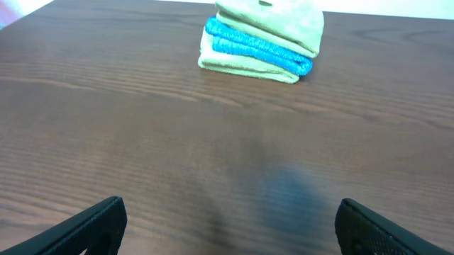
Query: Along the approach direction, how far must the gripper still advance to reach the cloth near column 234, row 42? Answer in cm. A rough figure will do.
Result: 27 centimeters ahead.
Query: gripper axis vs the cloth near column 234, row 42: inside 2 centimeters? True or false?
Result: false
